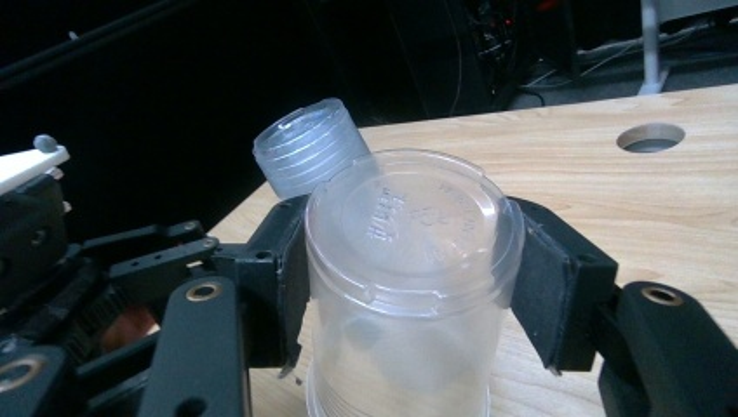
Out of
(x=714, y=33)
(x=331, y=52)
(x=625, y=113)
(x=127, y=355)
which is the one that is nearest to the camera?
(x=127, y=355)

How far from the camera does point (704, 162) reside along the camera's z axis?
29.5 centimetres

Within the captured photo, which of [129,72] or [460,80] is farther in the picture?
[460,80]

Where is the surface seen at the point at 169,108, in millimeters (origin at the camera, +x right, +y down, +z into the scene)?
(-573, -287, 1085)

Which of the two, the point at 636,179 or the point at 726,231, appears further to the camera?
the point at 636,179

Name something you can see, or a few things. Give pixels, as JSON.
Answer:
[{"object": "single clear cup", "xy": [409, 261]}]

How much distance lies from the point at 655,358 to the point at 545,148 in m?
0.385

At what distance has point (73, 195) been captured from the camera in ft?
3.029

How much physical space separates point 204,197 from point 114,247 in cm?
105.5

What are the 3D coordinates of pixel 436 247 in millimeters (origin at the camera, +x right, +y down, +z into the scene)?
(15, 9, 85)

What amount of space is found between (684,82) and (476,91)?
755 mm

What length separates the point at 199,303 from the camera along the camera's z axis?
0.212 feet

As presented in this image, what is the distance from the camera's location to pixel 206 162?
3.819 ft

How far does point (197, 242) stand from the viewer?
0.613 ft

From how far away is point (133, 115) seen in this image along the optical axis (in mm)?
1019

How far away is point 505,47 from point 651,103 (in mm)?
1616

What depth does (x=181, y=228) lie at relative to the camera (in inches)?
7.63

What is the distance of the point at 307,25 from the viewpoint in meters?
1.418
